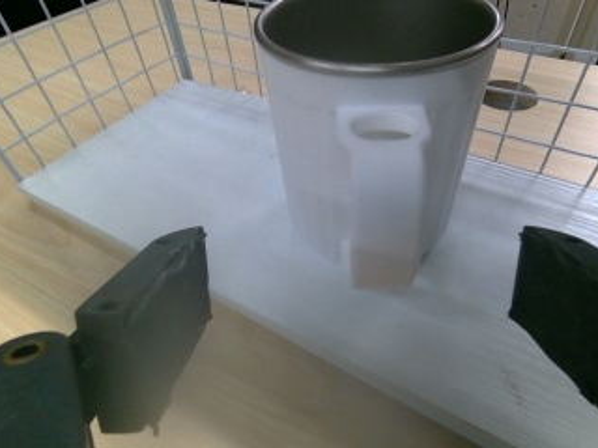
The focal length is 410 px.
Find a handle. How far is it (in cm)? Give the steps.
Pixel: (384, 131)
Endpoints: (383, 107), (383, 288)
Apparent size = 288 - 107 = 181 px
Real size ≈ 5.7 cm
Depth = focal length × real size / apparent size = 410 × 5.7 / 181 = 12.9 cm
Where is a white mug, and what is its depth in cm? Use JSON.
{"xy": [361, 172], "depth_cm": 11.0}
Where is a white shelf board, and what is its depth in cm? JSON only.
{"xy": [178, 170], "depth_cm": 25.3}
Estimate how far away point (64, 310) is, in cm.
20.5
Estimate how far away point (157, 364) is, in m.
0.074
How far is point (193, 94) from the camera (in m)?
0.321
